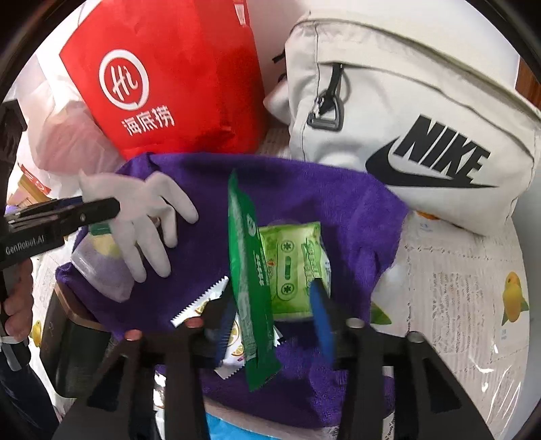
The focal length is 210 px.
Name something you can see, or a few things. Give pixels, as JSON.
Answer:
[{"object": "printed cloth", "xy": [456, 298]}]

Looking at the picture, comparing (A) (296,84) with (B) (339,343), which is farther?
(A) (296,84)

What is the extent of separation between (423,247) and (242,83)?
25.2 centimetres

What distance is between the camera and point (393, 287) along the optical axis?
15.2 centimetres

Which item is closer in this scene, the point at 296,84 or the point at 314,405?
the point at 314,405

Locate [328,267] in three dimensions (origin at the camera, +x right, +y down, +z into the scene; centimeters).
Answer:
(3.9, 2.7, 14.8)

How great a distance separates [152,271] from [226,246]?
85mm

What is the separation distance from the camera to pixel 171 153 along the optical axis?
23.0 centimetres

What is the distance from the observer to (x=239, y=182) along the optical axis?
0.718ft

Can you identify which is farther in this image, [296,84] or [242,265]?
[296,84]

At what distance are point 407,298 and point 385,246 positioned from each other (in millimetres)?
60

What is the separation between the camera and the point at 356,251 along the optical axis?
0.15m

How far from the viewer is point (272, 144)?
0.878 feet

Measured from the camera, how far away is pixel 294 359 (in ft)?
0.43

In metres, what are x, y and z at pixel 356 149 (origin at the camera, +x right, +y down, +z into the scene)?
(0.070, -0.070, 0.159)

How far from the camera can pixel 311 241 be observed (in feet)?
0.50

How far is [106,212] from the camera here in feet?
0.42

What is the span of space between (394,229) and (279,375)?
13.9 centimetres
